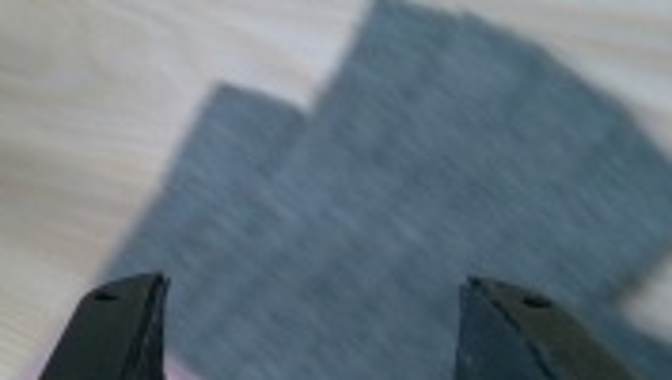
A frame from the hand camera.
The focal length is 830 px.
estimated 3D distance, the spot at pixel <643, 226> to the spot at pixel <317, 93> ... 0.087 metres.
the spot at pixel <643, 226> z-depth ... 0.173 metres.
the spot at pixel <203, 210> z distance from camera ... 0.203 metres.
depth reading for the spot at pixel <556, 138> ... 0.184 metres.
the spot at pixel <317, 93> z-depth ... 0.220 metres.
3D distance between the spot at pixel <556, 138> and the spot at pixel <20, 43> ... 0.174 metres.
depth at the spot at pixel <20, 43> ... 0.266 metres.
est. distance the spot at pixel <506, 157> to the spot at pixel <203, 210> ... 0.072 metres.
